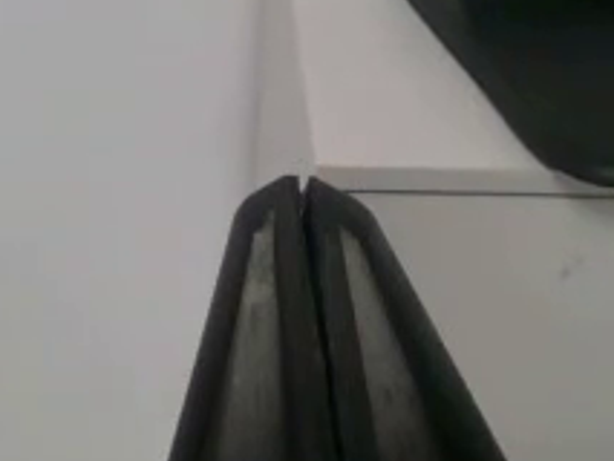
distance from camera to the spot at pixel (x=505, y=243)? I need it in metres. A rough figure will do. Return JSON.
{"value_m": 0.29}
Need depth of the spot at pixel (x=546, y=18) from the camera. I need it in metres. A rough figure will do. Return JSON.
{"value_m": 0.33}
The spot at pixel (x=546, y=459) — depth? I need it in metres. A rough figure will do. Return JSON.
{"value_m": 0.37}
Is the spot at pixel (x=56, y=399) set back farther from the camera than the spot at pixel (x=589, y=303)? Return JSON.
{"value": true}
